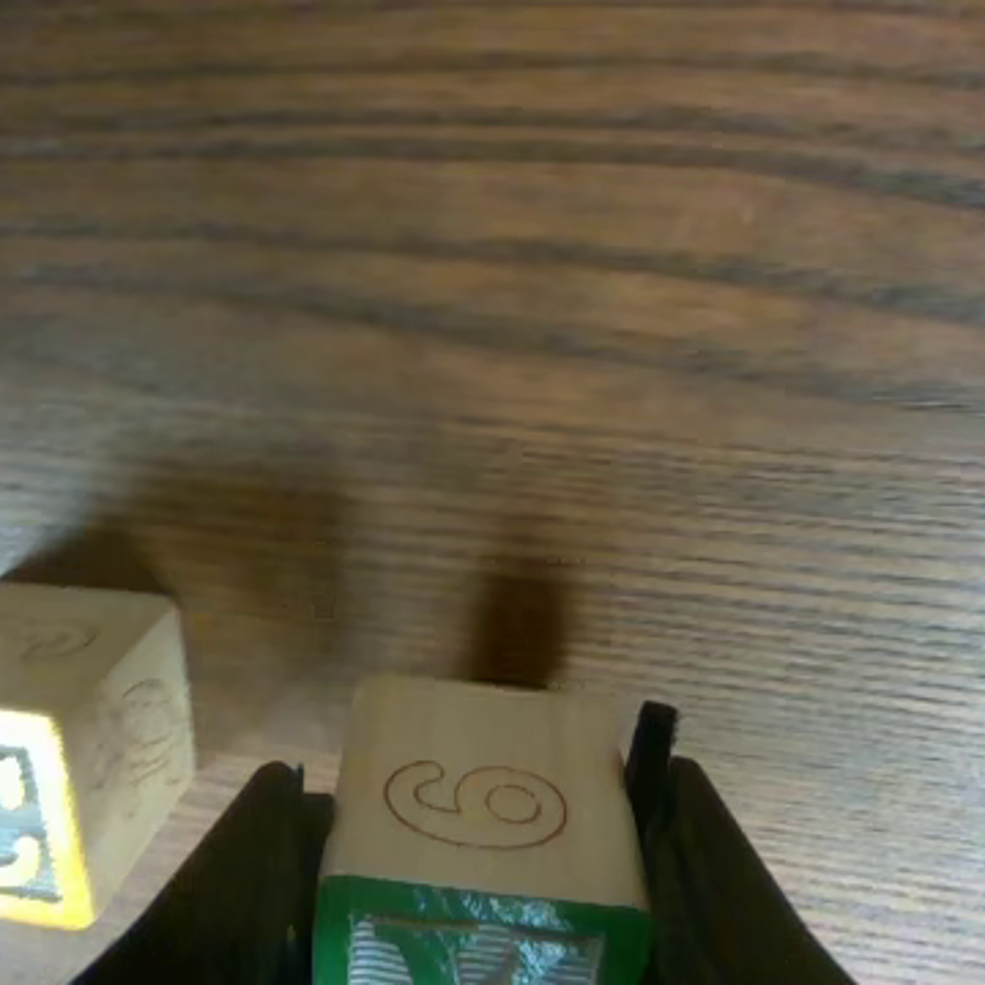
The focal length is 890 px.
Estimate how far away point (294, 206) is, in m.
0.10
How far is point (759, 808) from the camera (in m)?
0.12
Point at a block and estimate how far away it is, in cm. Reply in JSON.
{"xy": [12, 723], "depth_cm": 9.6}
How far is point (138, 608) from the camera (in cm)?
11.8
